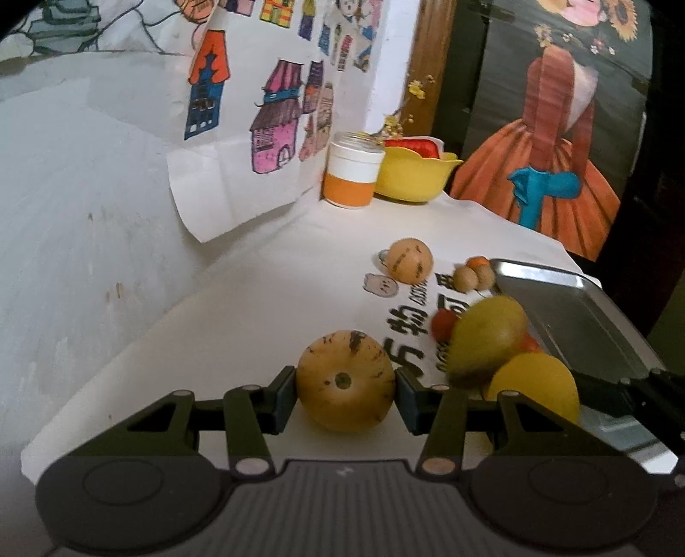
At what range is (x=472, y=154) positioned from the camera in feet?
2.57

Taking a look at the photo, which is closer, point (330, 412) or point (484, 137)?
point (330, 412)

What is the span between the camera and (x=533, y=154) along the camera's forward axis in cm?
73.2

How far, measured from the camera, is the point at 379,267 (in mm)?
319

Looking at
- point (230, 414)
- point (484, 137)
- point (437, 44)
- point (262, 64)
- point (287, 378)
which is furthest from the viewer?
point (484, 137)

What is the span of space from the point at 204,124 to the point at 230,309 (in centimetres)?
13.3

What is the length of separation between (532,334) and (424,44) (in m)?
0.62

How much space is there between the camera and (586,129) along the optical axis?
636mm

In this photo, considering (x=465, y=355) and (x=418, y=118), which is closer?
(x=465, y=355)

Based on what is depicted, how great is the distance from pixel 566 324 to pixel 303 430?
0.30 metres

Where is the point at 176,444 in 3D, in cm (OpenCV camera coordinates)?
(-4.0, 3.5, 6.2)

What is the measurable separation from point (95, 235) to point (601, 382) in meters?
0.28

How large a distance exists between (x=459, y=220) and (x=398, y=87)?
0.33 m

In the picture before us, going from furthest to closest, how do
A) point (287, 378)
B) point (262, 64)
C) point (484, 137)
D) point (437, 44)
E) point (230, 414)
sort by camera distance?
point (484, 137)
point (437, 44)
point (262, 64)
point (287, 378)
point (230, 414)

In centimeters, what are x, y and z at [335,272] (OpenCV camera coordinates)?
(-0.9, -2.4, 29.2)

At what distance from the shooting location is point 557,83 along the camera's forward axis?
1.950ft

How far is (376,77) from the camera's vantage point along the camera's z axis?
1.843 feet

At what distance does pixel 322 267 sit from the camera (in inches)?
11.63

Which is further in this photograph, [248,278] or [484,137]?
[484,137]

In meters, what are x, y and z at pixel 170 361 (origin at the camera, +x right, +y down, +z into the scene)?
(-0.104, 0.037, 0.166)

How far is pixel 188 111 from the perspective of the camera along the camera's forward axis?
15.7cm

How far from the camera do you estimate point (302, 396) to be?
138 millimetres

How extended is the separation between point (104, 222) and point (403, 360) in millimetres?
203
